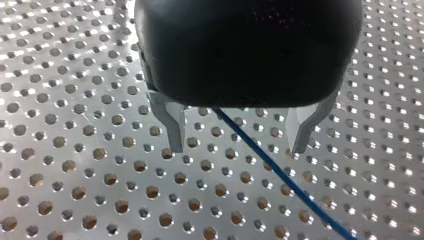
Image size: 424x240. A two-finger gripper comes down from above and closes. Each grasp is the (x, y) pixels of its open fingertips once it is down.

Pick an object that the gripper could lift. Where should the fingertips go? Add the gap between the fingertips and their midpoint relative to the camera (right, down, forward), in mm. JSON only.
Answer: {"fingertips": [[247, 172], [266, 139]], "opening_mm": 30, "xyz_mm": [28, 18, 208]}

